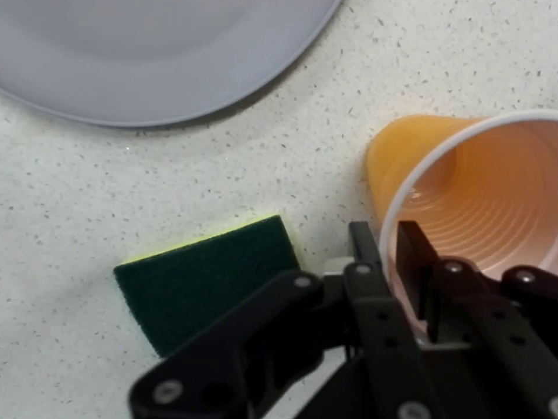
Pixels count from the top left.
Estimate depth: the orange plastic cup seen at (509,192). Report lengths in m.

Close to 0.201 meters.

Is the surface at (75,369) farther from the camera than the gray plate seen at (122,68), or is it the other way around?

The surface at (75,369).

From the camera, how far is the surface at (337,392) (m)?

The camera is 0.084 meters from the surface at (337,392).

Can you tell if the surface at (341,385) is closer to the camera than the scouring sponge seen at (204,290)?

Yes

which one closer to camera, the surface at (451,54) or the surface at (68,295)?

It's the surface at (451,54).

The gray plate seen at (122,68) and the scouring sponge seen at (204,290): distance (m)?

Roughly 0.136 meters.

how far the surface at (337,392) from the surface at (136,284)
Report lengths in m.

The distance is about 0.211 meters.

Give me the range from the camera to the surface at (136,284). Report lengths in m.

About 0.270 meters from the camera.

